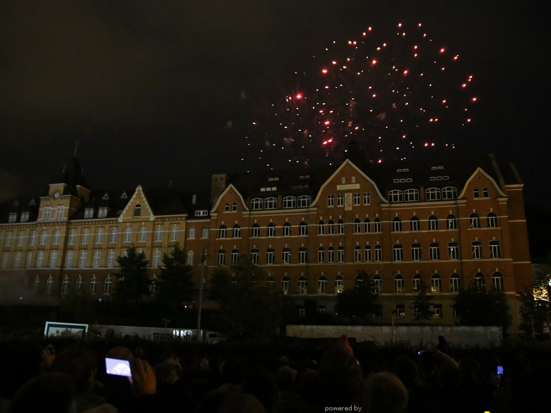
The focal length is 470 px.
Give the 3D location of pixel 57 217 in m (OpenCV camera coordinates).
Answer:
(-31.81, 1.61, 69.17)

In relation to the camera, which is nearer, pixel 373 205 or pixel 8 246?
pixel 373 205

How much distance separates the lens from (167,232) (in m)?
63.9

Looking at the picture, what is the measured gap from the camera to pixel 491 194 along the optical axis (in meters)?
51.1

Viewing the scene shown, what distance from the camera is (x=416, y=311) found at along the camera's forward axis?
157 feet

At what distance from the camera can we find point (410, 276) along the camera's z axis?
170 feet

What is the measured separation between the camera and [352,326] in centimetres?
4438

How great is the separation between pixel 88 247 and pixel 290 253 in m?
29.7

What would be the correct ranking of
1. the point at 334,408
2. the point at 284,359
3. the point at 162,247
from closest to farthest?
the point at 334,408 → the point at 284,359 → the point at 162,247

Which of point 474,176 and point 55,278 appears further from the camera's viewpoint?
point 55,278

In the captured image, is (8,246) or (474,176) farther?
(8,246)

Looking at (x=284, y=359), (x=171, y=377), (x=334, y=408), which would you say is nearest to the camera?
(x=334, y=408)

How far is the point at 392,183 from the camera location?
56959mm

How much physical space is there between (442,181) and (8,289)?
60.5m

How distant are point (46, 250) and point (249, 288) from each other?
40.4m

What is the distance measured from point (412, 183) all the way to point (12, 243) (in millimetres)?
58214

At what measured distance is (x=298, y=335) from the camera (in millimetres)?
45323

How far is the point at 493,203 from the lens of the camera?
167 ft

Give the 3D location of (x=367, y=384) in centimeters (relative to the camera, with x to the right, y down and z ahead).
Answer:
(83, 161, 426)

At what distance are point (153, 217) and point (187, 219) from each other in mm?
4938

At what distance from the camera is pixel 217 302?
47499 millimetres

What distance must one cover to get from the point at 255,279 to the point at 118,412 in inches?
1595

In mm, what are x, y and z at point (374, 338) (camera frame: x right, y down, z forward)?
(8016, 10716, 38247)
